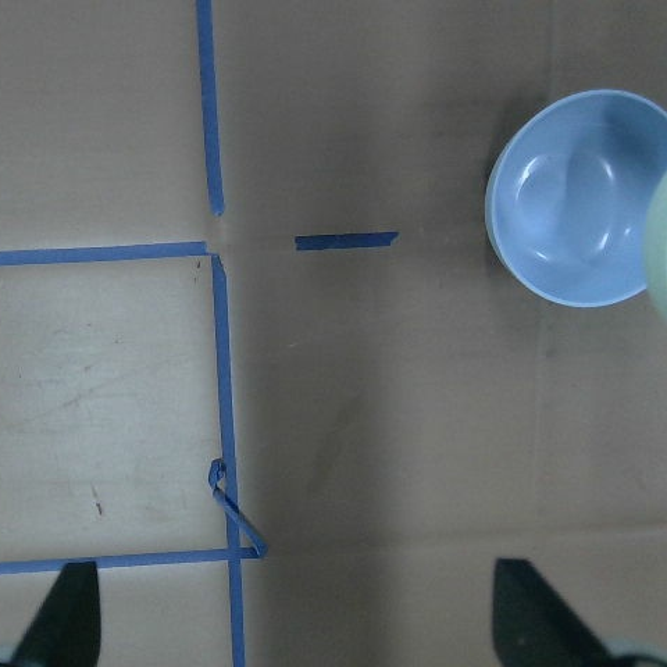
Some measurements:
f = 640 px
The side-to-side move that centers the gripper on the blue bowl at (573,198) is 0.216 m right.
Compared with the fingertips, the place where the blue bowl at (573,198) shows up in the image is higher.
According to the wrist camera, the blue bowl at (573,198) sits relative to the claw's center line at 0.123 m up.
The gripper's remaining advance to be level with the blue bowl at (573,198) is 0.306 m.
